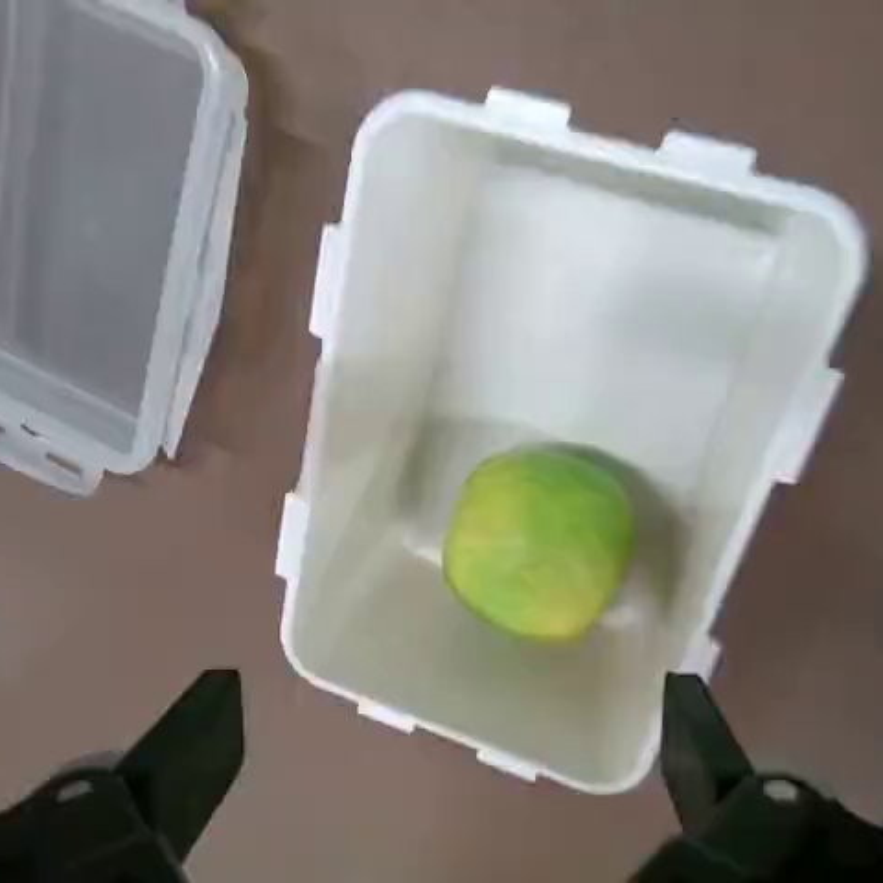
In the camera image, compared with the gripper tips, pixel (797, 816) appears lower.
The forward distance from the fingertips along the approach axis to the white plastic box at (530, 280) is 172 millimetres.
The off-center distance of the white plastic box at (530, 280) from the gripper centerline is 21 millimetres right.
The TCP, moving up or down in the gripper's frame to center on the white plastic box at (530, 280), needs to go 105 millimetres up.
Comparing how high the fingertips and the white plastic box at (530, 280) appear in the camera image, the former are lower.
